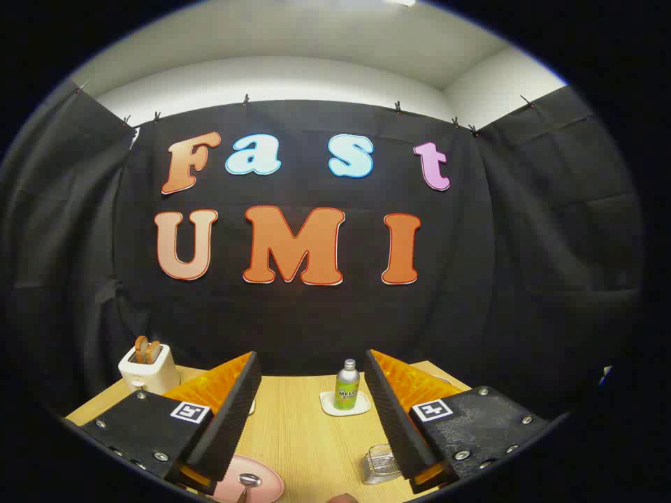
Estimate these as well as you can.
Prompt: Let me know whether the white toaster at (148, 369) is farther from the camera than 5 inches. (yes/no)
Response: yes

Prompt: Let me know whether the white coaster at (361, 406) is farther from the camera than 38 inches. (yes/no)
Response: no

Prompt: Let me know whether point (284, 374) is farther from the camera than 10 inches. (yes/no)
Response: yes

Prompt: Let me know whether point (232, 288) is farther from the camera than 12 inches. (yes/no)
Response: yes

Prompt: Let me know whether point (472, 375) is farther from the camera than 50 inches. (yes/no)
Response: no

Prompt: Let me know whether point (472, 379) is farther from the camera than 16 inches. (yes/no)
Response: yes

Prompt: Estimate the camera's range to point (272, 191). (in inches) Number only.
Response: 30.7

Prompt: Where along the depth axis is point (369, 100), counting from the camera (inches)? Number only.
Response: 35.6

